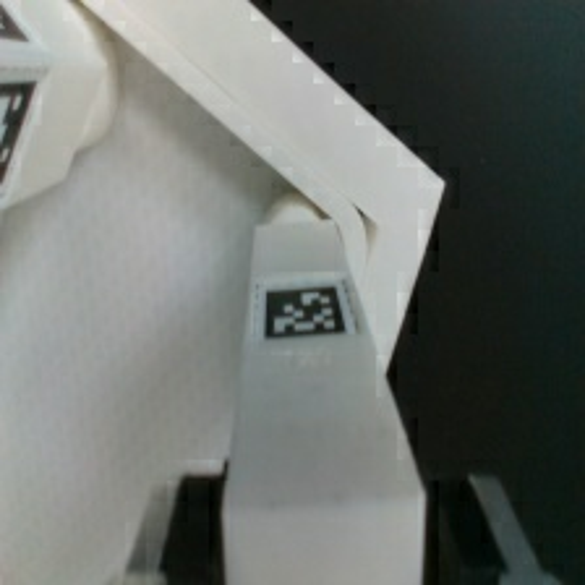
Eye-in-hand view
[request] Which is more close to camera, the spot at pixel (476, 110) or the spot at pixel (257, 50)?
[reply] the spot at pixel (257, 50)
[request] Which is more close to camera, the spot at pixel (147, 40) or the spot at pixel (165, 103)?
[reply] the spot at pixel (147, 40)
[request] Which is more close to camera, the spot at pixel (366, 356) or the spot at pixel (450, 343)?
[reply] the spot at pixel (366, 356)
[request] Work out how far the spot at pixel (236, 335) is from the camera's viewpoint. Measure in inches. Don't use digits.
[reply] eight inches
